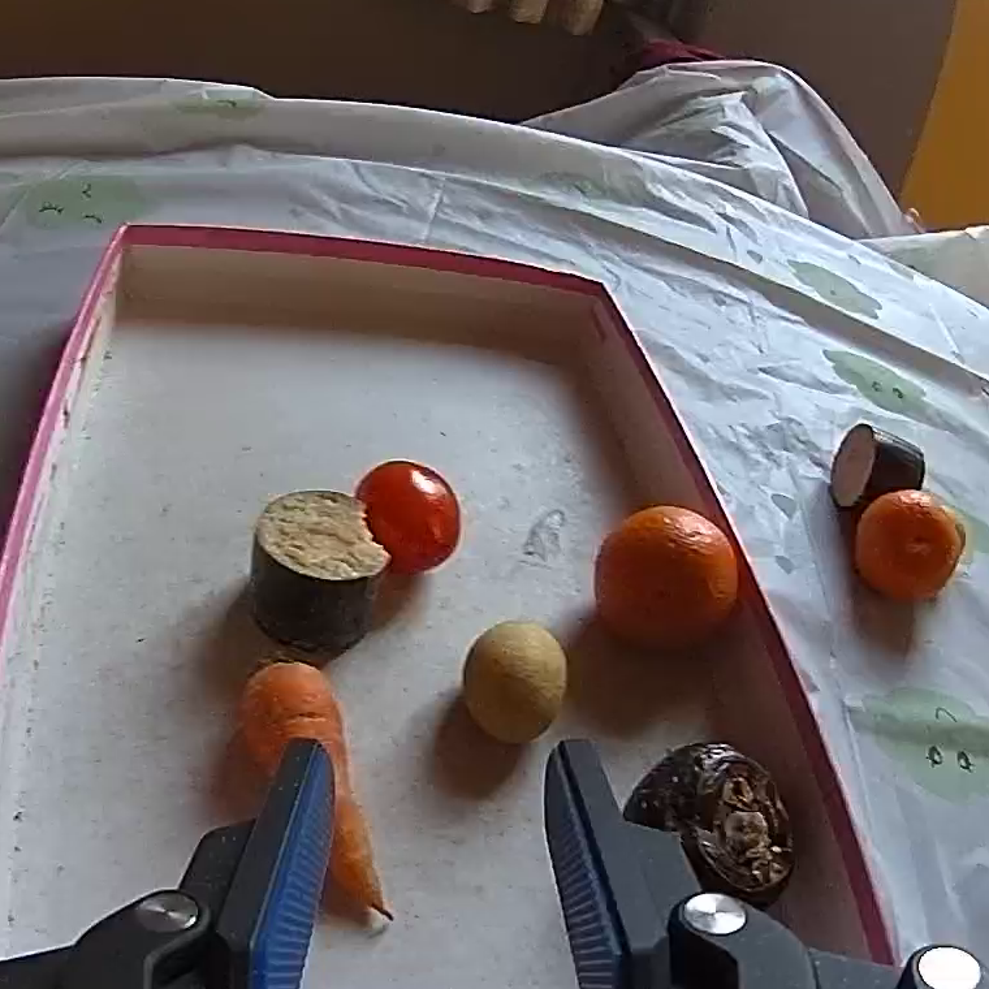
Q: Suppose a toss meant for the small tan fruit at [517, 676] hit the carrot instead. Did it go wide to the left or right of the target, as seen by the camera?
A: Left
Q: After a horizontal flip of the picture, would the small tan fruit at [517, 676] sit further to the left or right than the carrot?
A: Left
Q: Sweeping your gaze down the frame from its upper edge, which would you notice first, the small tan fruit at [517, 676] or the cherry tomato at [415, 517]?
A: The cherry tomato
